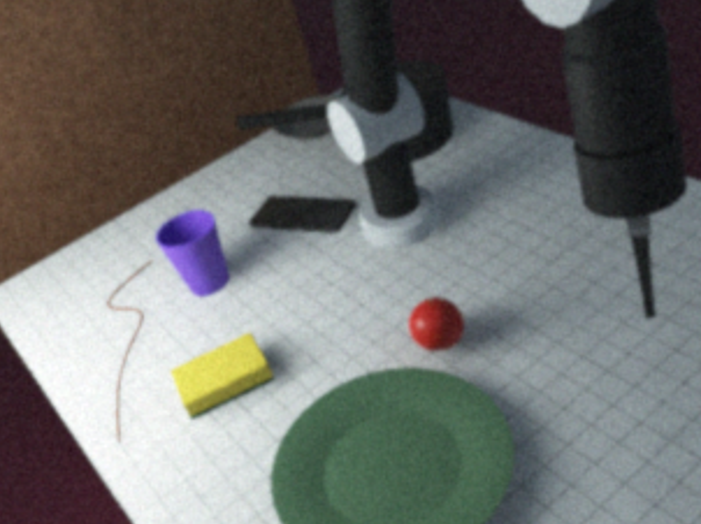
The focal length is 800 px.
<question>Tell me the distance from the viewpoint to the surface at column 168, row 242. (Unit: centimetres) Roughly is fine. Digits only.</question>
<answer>112</answer>
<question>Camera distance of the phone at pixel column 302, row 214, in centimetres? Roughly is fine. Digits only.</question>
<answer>121</answer>
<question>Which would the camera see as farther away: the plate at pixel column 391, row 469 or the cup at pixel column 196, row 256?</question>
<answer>cup</answer>
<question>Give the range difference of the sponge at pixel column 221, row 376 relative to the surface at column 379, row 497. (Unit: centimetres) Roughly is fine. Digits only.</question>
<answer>16</answer>
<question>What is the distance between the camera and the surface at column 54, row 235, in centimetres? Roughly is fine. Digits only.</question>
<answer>157</answer>
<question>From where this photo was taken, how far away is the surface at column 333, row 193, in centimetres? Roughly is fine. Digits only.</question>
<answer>126</answer>
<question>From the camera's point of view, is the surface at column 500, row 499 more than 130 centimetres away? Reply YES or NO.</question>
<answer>NO</answer>
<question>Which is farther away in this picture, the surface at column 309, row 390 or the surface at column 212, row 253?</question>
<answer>surface at column 212, row 253</answer>
